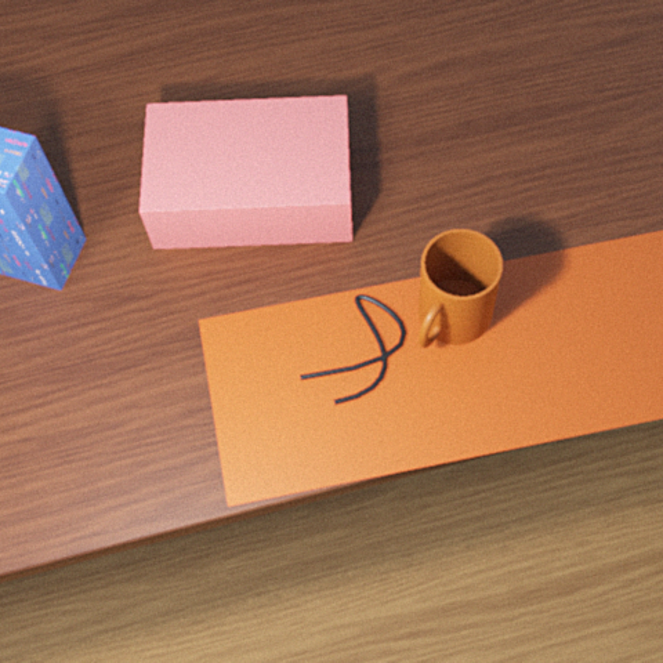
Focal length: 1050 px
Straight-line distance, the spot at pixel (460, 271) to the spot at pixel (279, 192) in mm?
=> 223 millimeters
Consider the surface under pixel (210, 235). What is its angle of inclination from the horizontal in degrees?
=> 90 degrees
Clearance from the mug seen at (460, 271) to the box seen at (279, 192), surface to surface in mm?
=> 109 millimeters
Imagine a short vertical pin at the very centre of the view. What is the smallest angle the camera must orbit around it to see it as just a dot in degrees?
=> 26 degrees
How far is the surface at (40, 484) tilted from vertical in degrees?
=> 90 degrees
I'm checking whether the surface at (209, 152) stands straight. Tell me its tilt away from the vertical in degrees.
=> 90 degrees
